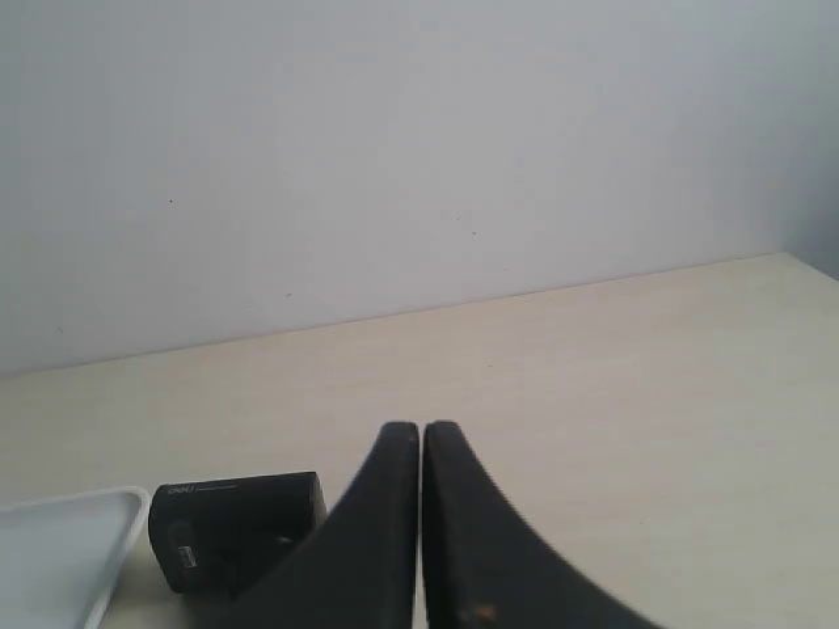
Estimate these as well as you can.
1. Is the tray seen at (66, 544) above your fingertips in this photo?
No.
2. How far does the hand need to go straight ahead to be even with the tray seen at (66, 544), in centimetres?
Around 26.3 cm to go.
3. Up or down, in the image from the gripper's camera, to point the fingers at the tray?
Down.
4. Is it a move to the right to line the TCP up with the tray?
no
